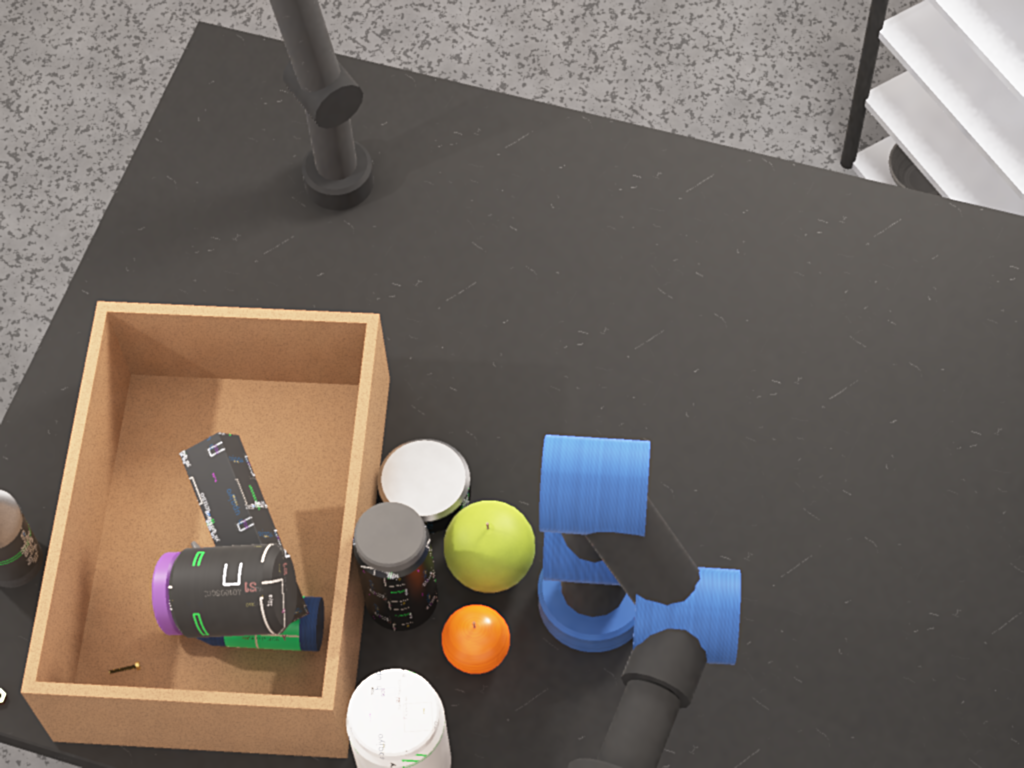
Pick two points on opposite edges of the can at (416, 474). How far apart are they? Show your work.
Physical span ≈ 8.8 cm
Edges: (387, 456), (466, 506)
Apparent span = √((466 - 387)² + (506 - 456)²) = 93 px
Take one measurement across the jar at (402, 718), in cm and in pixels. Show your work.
Physical span ≈ 7.9 cm
Edges: (347, 718), (444, 718)
Apparent span = 444 - 347 = 97 px
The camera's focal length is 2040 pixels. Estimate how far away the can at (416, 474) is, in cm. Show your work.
Distance from the camera = focal length · physical span / apparent span = 2040 · 8.8 / 93 = 193.0 cm
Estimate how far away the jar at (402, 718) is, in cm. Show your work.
Distance from the camera = focal length · physical span / apparent span = 2040 · 7.9 / 97 = 166.1 cm
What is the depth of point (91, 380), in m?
1.832
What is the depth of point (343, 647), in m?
1.720
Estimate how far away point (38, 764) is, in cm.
242.2
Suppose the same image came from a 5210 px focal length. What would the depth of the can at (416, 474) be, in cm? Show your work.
Distance from the camera = focal length · physical span / apparent span = 5210 · 8.8 / 93 = 493.0 cm
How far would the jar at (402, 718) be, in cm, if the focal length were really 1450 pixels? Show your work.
Distance from the camera = focal length · physical span / apparent span = 1450 · 7.9 / 97 = 118.1 cm
